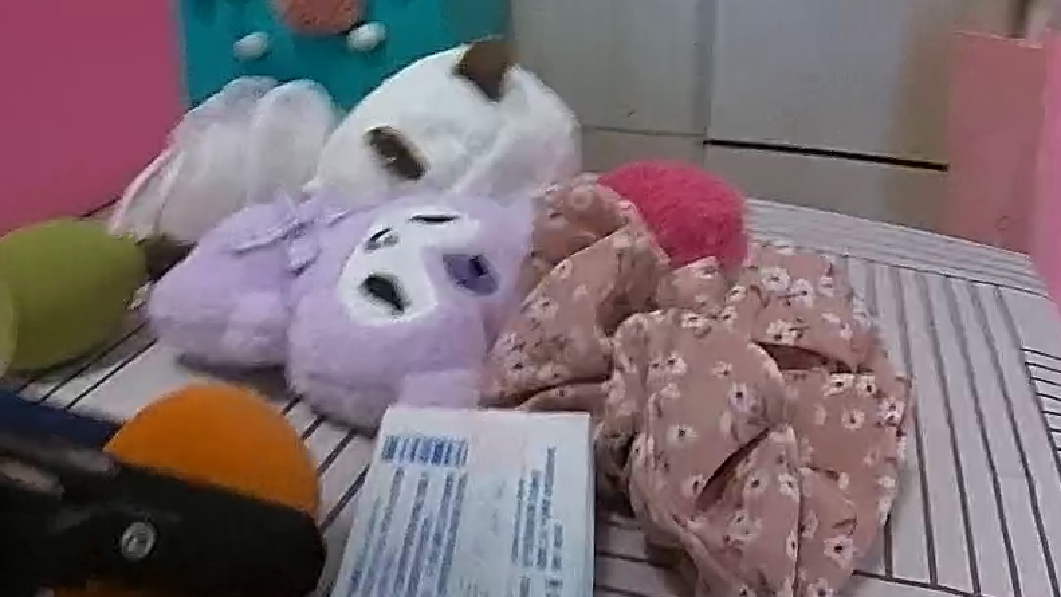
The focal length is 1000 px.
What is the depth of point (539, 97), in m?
0.302
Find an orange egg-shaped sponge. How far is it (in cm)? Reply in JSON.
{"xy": [226, 436], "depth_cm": 17.5}
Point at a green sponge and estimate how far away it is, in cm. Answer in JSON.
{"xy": [54, 286], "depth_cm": 25.6}
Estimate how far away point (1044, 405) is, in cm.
25.6
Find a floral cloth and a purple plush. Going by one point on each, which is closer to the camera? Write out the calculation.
Floral cloth: pixel (747, 400), depth ≈ 18.7 cm
Purple plush: pixel (381, 303), depth ≈ 23.5 cm
Comparison: 18.7 < 23.5
Answer: floral cloth
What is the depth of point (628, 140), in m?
1.095
